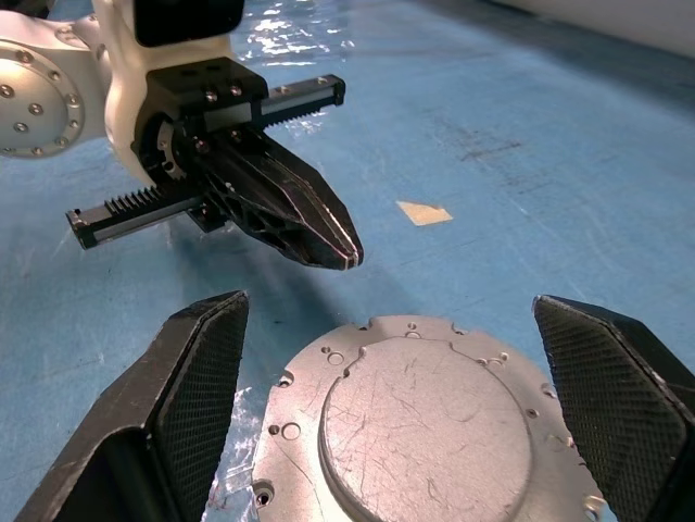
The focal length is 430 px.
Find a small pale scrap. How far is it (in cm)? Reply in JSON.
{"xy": [425, 212], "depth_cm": 27.3}
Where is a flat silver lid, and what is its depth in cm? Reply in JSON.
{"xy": [429, 419], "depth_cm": 10.6}
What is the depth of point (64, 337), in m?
0.208
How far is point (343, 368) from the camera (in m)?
0.128
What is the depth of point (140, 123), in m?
0.164
